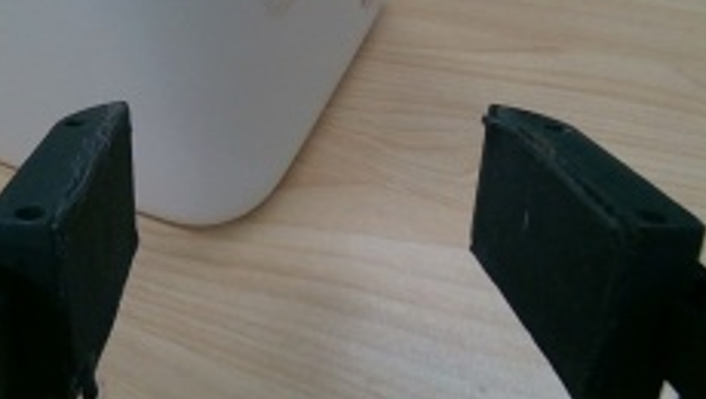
Question: How far apart are the surface at (584, 296) and the surface at (627, 62) in real space, point to point? Reply in plain English.
Answer: From the surface at (584, 296) to the surface at (627, 62) it is 9.4 inches.

Question: Is the surface at (584, 296) less than 2 inches away from where the picture was taken?
Answer: no

Question: Where along the depth axis is the surface at (329, 314), counting from the camera? Reply in plain English.
Answer: Seen from the camera, the surface at (329, 314) lies at a depth of 9.2 inches.

Question: How much extra distance from the camera does the surface at (379, 7) have compared with the surface at (538, 237)? Reply in plain English.
Answer: Behind the surface at (538, 237), at a greater camera distance, sits the surface at (379, 7), by 8.2 inches.

Question: Camera-to-surface at (618, 16) range? Reply in plain English.
Answer: The scene depth at the surface at (618, 16) is 12.2 inches.

Question: How far is the surface at (627, 62) from where the picture was taken? Reply in plain English.
Answer: Seen from the camera, the surface at (627, 62) lies at a depth of 11.6 inches.

